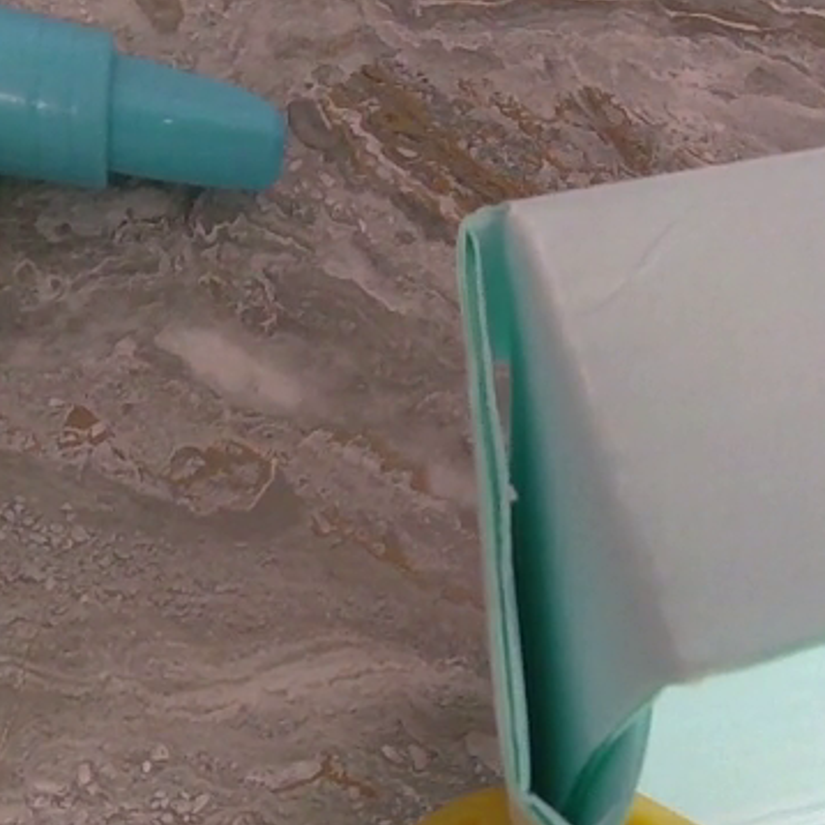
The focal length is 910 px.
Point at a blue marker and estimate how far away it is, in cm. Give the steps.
Pixel: (24, 95)
Endpoints: (6, 173), (44, 19)
Apparent size = √((44 - 6)² + (173 - 19)²) = 159 px
Real size ≈ 3.1 cm
Distance = focal length · real size / apparent size = 910 · 3.1 / 159 = 17.7 cm
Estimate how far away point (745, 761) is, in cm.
14.8
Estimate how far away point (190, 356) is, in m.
0.202
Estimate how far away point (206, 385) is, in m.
0.202
